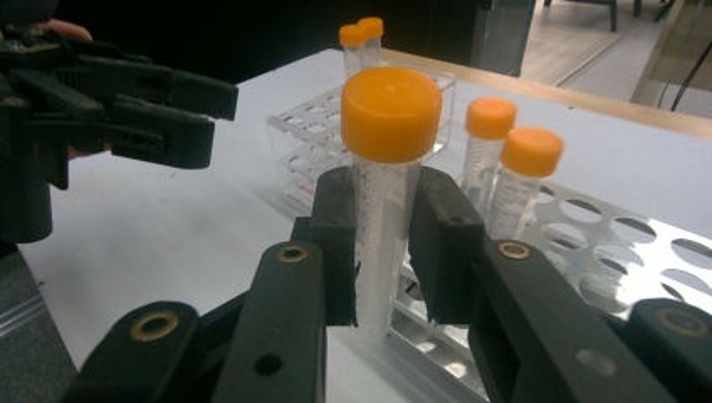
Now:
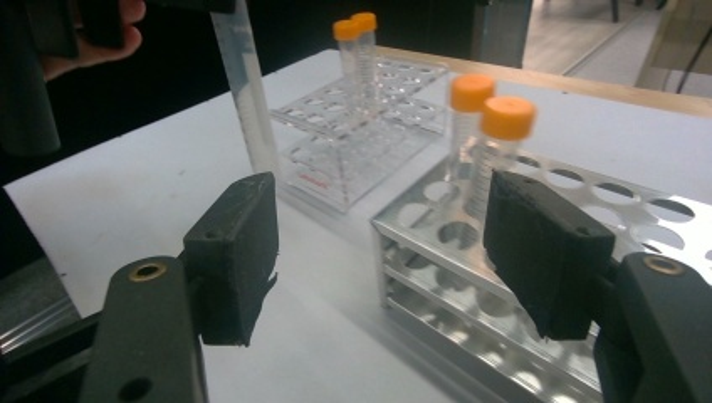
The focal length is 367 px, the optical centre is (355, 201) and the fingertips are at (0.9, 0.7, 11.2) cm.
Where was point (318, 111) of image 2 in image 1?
[319, 120]
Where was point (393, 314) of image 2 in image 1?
[390, 341]
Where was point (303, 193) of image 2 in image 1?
[300, 204]
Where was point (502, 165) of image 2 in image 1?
[521, 197]
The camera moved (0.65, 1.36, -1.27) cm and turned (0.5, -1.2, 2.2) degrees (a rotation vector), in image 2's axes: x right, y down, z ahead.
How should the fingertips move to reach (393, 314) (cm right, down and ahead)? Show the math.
In image 1: (390, 341)
Lens distortion: small
Without the rotation = (390, 341) rotated by (-0.5, 1.2, -2.2) degrees = (403, 343)
Parallax in y = 343 - 314 = 29 px
Pixels from centre = 343 - 201 = 142 px
Depth = (focal length * move down - pixels from centre * move ahead) / parallax = (367 * 1.36 - 142 * (-1.27)) / 29 = (499.12 - (-180.34)) / 29 = 679.46 / 29 = 23.4 cm
Right of the camera = (x - centre x) * depth / focal length = (393 - 355) * 23.4 / 367 = 2.4 cm
Down from the camera = (y - centre y) * depth / focal length = (314 - 201) * 23.4 / 367 = 7.2 cm
From the fingertips = (right, down, depth) - fingertips = (2.4, 7.2, 23.4) - (0.9, 0.7, 11.2) = (1.5, 6.5, 12.2) cm
Between the fingers? no
